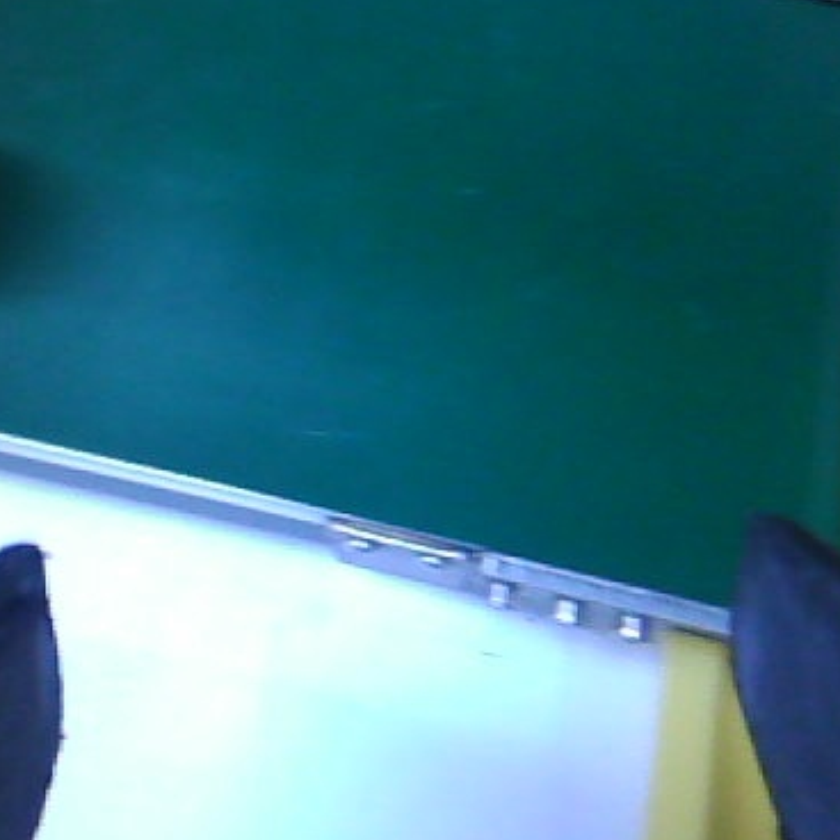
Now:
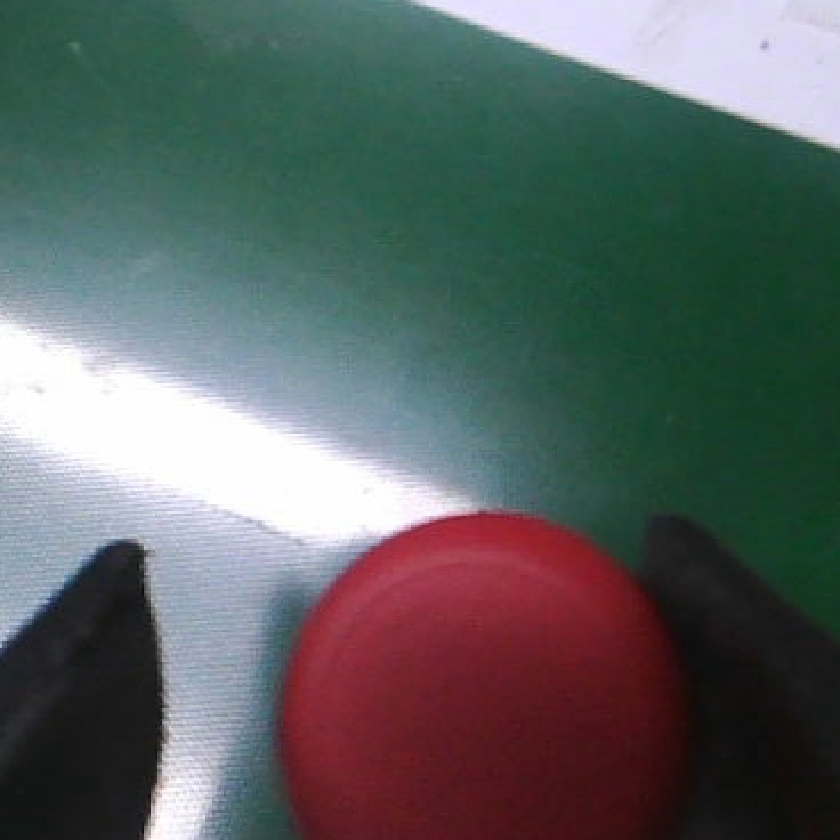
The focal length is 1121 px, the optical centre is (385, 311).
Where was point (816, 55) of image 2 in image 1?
out of view
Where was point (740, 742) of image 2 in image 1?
on the gripper
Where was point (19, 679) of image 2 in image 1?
on the gripper
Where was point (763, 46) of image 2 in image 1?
out of view
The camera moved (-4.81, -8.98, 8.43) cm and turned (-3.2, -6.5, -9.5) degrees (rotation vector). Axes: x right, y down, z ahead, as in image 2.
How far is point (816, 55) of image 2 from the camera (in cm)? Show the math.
Match in image 1: out of view, so can't triangulate
Depth by eye ≈ 27.6 cm
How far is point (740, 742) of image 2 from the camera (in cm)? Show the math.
Match in image 1: it moves with the camera, so can't triangulate
Depth by eye ≈ 7.5 cm
